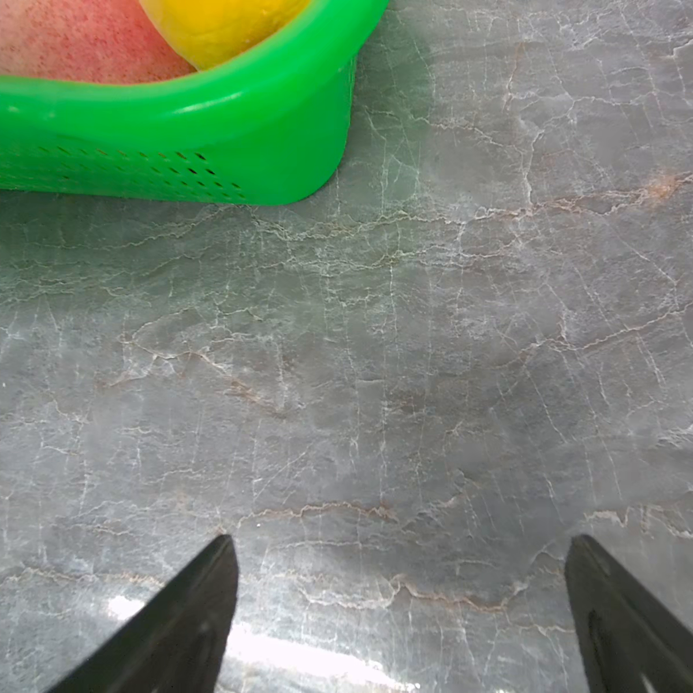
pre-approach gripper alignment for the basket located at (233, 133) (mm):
left: 44 and up: 87
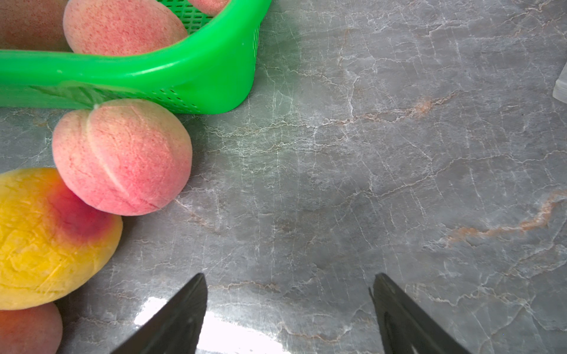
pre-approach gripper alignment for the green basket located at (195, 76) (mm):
left: 43 and up: 84
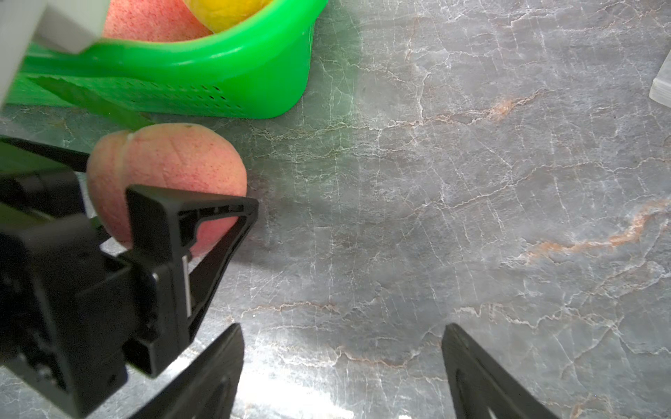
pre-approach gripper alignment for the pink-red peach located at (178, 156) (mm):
left: 80 and up: 56
